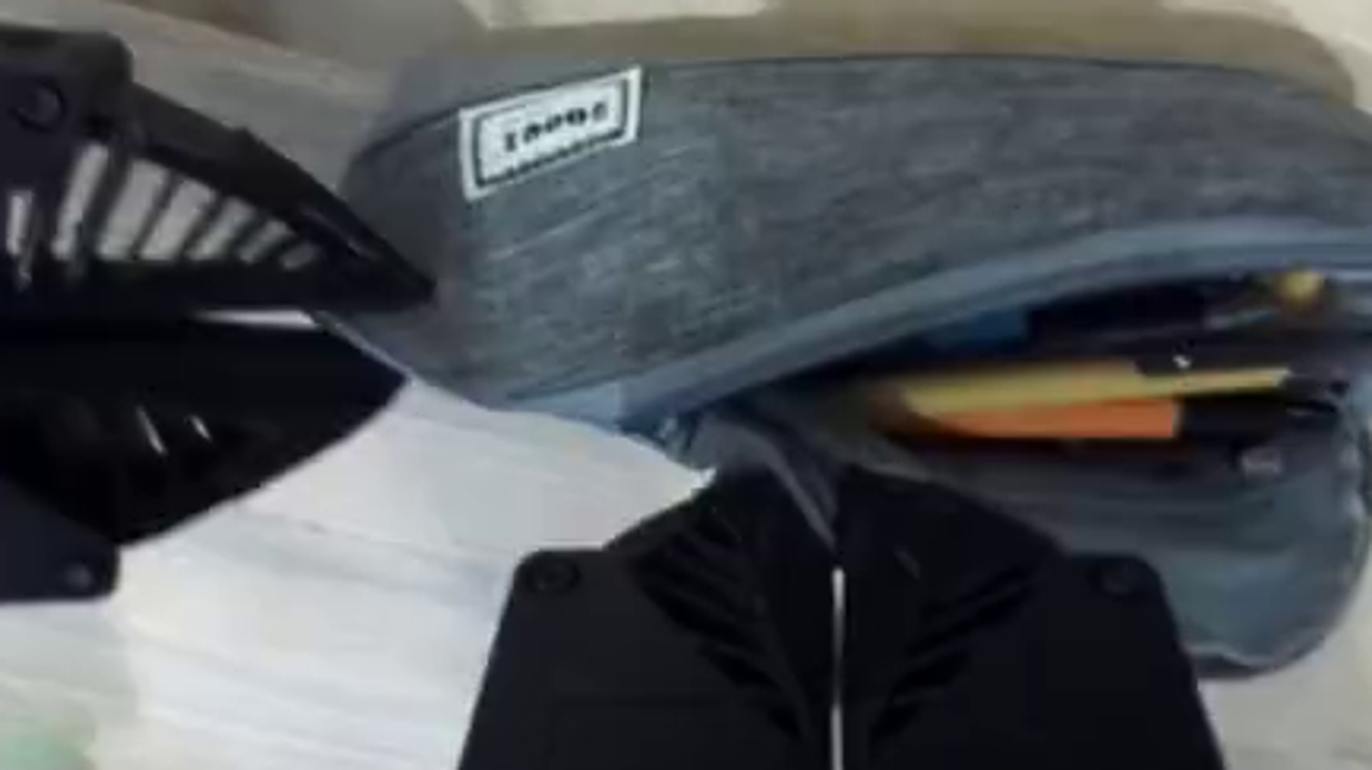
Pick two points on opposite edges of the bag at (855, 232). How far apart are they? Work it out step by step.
Real size ≈ 22.1 cm
Edge pixels: (414, 70), (1368, 421)
Apparent size = √((1368 - 414)² + (421 - 70)²) = 1017 px
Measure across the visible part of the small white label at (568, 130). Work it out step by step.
Real size ≈ 3.6 cm
Edge pixels: (464, 155), (637, 114)
Apparent size = √((637 - 464)² + (155 - 114)²) = 178 px
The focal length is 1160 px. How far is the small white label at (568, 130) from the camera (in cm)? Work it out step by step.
Distance from the camera = focal length · real size / apparent size = 1160 · 3.6 / 178 = 23.5 cm
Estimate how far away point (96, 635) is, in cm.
36.1
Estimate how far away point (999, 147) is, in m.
0.211
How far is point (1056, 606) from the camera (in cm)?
16.4
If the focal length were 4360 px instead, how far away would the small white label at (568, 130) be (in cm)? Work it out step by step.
Distance from the camera = focal length · real size / apparent size = 4360 · 3.6 / 178 = 88.2 cm
